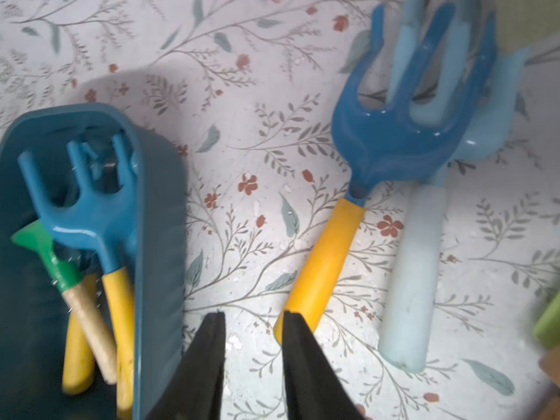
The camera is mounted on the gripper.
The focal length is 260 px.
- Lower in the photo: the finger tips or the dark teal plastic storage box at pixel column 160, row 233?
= the finger tips
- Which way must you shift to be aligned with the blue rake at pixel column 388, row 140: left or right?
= right
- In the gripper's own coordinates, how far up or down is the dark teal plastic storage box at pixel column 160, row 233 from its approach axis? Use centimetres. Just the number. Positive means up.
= -2.6
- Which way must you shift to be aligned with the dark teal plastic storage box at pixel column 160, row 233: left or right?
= left
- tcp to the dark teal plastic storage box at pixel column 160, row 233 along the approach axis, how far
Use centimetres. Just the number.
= 8.6
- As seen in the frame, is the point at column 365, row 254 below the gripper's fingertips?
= no
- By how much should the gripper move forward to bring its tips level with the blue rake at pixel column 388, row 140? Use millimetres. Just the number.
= 90
